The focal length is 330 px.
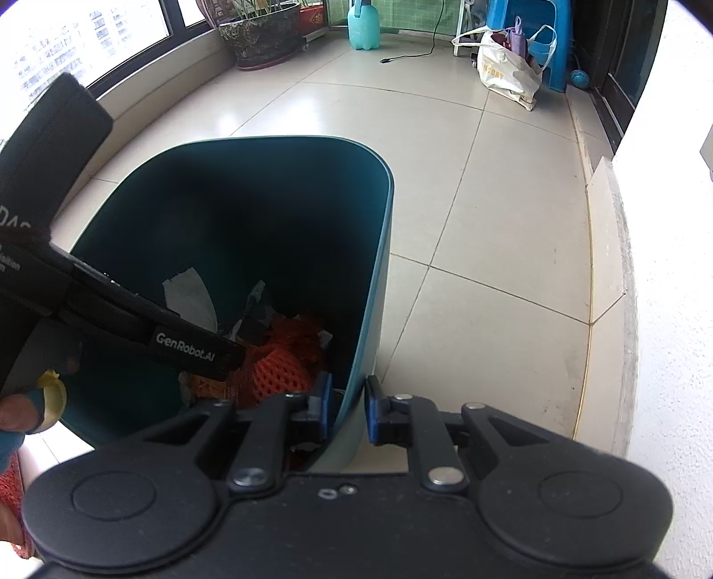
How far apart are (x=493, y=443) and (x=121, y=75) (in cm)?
129.4

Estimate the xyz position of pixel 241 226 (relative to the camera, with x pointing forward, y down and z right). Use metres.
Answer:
(0.278, -0.072, -0.101)

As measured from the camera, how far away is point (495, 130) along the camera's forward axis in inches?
26.36

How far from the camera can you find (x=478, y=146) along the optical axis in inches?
24.93

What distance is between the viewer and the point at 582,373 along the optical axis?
38.0 cm

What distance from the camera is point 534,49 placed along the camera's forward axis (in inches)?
25.90

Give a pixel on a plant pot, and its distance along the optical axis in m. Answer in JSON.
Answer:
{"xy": [263, 36], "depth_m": 0.877}

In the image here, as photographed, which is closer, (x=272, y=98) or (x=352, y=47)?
(x=272, y=98)

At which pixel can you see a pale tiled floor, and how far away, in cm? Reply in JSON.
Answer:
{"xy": [489, 231], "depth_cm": 50.9}

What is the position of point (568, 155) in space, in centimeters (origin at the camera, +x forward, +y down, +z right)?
(62.3, -37.3, 52.7)

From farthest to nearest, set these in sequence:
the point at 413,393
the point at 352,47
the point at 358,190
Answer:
1. the point at 352,47
2. the point at 413,393
3. the point at 358,190

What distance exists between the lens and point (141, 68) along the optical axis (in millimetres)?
721

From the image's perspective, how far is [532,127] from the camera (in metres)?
0.685

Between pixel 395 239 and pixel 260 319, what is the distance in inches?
10.28

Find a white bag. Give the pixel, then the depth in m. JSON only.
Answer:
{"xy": [507, 76], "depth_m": 0.700}

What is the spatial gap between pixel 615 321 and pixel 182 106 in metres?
1.318

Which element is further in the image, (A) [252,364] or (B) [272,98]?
(B) [272,98]

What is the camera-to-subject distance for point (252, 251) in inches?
11.96

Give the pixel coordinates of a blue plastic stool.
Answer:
(530, 27)

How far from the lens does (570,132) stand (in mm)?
681

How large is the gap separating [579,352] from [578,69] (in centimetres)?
108.9
